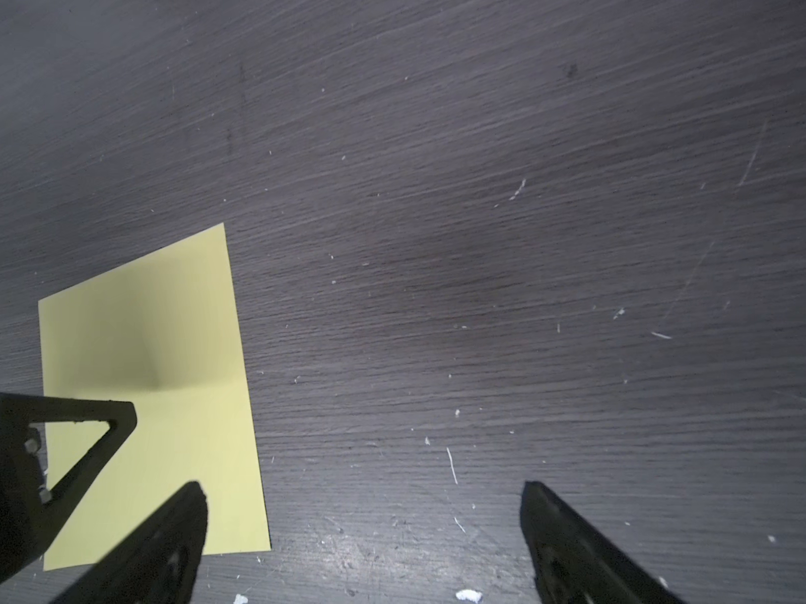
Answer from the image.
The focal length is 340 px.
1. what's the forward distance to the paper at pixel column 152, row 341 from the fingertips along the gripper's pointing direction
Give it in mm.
Approximately 146 mm.
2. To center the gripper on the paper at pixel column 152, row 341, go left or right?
Left for the paper at pixel column 152, row 341.
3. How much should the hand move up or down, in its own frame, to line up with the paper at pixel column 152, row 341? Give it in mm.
Move 43 mm down.
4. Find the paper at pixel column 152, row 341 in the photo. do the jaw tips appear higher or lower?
The jaw tips are lower in the photo.
